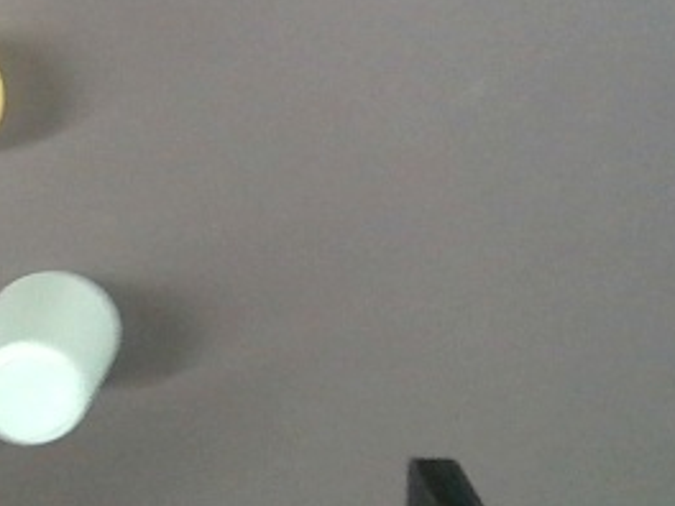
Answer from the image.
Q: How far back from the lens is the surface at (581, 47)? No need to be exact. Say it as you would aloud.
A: five hundred sixty-six millimetres
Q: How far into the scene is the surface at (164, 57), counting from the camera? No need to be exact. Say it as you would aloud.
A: five hundred thirty millimetres
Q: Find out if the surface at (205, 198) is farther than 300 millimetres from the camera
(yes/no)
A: yes
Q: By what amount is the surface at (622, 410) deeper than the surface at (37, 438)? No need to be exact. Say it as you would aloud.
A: one hundred forty-three millimetres
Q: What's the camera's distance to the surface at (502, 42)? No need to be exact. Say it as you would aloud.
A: five hundred fifty-eight millimetres
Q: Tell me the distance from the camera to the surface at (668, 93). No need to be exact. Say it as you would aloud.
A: five hundred eighty-three millimetres
